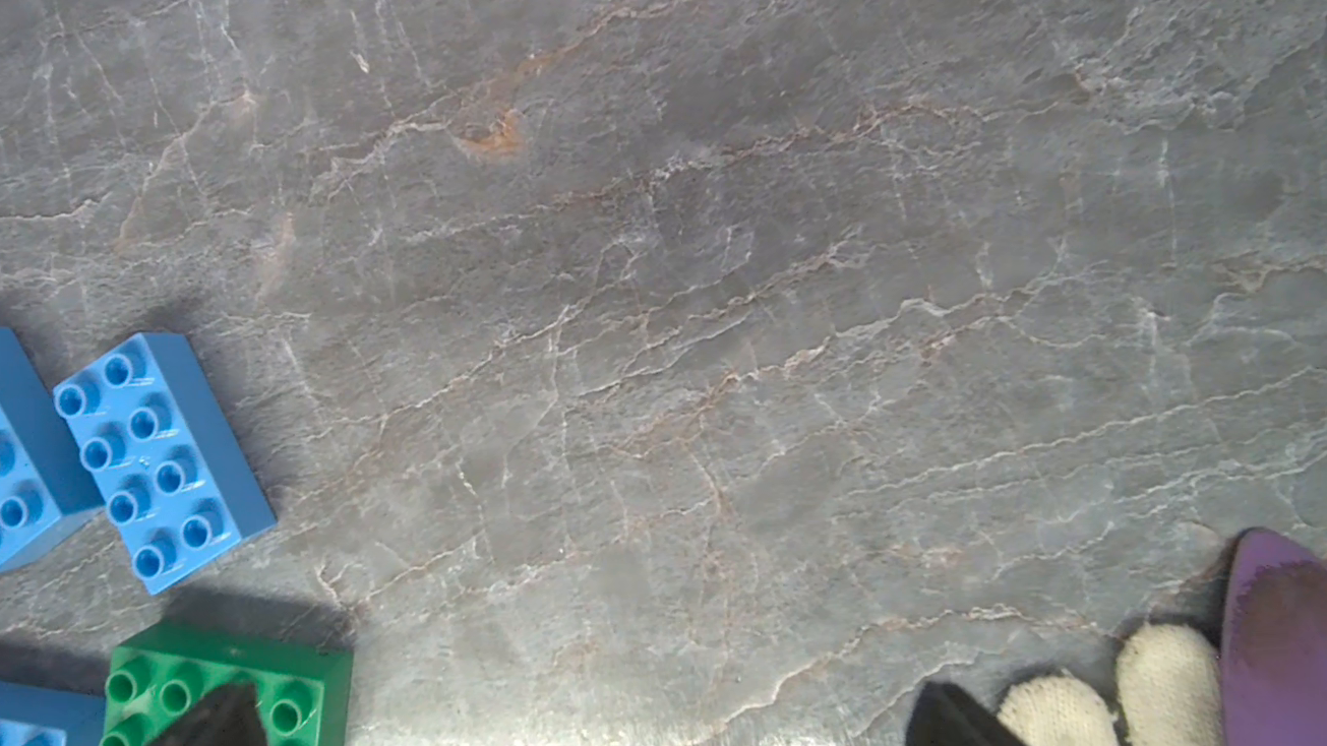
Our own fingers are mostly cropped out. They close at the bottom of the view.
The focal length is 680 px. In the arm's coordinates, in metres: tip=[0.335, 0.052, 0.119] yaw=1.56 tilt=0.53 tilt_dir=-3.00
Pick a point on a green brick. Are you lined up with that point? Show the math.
Green brick: at (305, 700)
Spot straight below the gripper: (614, 548)
Gap right in the picture ≈ -0.084 m
Gap up in the picture ≈ -0.038 m
Picture right, in the arm's axes = (cos(yaw), sin(yaw)) = (cos(1.56), sin(1.56)) = (0.011, 1.000)
Picture up, in the arm's axes = (-sin(yaw), cos(yaw)) = (-1.000, 0.011)
Move = gap right × picture right + gap up × picture up = -0.084 × (0.011, 1.000) + (-0.038) × (-1.000, 0.011) = (0.037, -0.084) m
New position = tip + move = (0.335, 0.052) + (0.037, -0.084) = (0.372, -0.032) m
Distance to move = √(0.037² + (-0.084)²) = 0.092 m
Lined up (within 0.02 m)? 0.092 ≥ 0.02, so no
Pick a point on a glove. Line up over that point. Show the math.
Glove: at (1078, 731)
Spot straight below the gripper: (614, 548)
Gap right in the picture ≈ 0.126 m
Gap up in the picture ≈ -0.042 m
Picture right, in the arm's axes = (cos(yaw), sin(yaw)) = (cos(1.56), sin(1.56)) = (0.011, 1.000)
Picture up, in the arm's axes = (-sin(yaw), cos(yaw)) = (-1.000, 0.011)
Move = gap right × picture right + gap up × picture up = 0.126 × (0.011, 1.000) + (-0.042) × (-1.000, 0.011) = (0.043, 0.126) m
New position = tip + move = (0.335, 0.052) + (0.043, 0.126) = (0.378, 0.178) m
Distance to move = √(0.043² + 0.126²) = 0.133 m
Already lined up (within 0.02 m)? 0.133 ≥ 0.02, so no
